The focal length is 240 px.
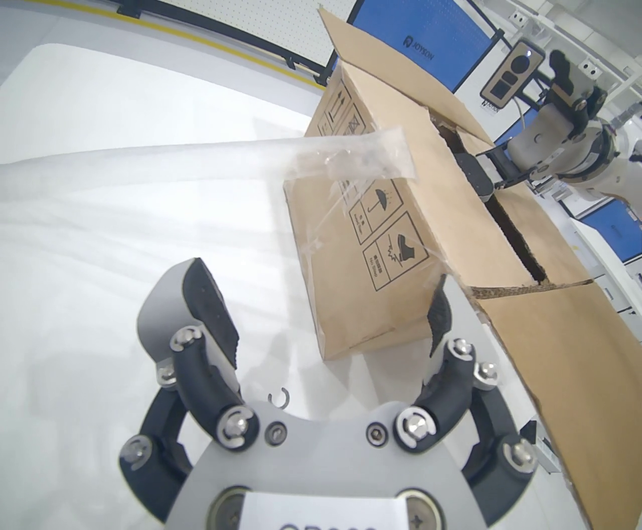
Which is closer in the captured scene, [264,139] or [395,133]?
[395,133]

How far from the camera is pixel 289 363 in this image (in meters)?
0.220

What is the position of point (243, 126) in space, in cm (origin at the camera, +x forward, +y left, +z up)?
(35.1, 12.6, 20.8)

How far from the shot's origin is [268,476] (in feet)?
0.166

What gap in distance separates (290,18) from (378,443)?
2513mm

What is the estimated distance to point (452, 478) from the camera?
4.9 centimetres

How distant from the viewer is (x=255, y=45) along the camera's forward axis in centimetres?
177.1

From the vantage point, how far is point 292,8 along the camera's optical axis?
5.346 ft

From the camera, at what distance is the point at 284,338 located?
0.754ft

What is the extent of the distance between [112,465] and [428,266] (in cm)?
23.0

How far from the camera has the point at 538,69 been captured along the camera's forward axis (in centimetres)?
22.6

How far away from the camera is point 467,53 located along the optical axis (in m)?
2.190

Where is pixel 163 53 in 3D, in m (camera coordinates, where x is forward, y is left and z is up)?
(1.314, 0.969, 1.254)

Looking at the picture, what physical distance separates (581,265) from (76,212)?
1.765ft

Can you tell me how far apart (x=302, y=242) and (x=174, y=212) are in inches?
5.30

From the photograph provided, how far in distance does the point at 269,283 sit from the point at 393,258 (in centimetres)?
14.2

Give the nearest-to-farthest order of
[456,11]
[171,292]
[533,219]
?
1. [171,292]
2. [533,219]
3. [456,11]

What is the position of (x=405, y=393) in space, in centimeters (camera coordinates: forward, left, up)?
(26.2, -8.7, -14.2)

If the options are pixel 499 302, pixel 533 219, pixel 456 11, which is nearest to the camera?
pixel 499 302

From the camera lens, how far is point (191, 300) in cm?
8.8

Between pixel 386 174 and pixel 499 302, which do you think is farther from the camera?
pixel 386 174

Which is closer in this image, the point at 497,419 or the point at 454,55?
the point at 497,419

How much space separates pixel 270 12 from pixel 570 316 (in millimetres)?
2450
